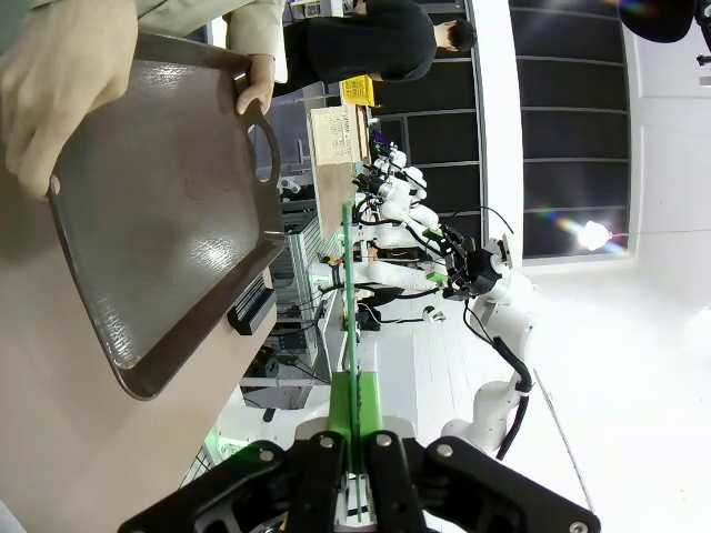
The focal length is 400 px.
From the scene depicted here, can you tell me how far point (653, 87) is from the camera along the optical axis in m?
4.255

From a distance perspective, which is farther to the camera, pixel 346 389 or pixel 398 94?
pixel 398 94

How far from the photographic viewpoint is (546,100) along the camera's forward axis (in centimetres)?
508.5

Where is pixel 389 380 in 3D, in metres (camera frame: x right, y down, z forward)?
(0.199, 0.669, 2.383)

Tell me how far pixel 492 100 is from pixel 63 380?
5933 millimetres

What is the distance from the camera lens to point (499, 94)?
5146 mm

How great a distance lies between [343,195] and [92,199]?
6.564ft

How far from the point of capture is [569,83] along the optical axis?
4937 millimetres

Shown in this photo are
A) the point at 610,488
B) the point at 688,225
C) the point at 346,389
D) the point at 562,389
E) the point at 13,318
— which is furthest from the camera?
the point at 688,225

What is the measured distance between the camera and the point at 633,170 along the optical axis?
16.928 ft

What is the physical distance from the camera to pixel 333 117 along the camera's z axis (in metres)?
1.698

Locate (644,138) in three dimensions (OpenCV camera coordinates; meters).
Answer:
(4.411, -2.031, 4.779)

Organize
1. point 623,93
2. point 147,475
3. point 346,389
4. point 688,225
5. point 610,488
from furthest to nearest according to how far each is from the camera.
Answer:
point 623,93, point 688,225, point 610,488, point 147,475, point 346,389

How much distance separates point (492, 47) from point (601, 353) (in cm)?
435.1

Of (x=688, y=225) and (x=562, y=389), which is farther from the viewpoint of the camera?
(x=688, y=225)

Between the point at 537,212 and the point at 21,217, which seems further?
the point at 537,212

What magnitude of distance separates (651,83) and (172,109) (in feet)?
21.394

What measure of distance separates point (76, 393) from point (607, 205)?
6781 mm

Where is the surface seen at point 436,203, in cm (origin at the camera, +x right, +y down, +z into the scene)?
(121.6, -103.1, 602.4)

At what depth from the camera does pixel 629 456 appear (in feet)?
8.876

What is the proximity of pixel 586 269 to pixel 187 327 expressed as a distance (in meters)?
6.358

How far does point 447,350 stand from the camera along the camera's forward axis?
165.86 inches

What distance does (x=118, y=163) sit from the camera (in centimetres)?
29.7
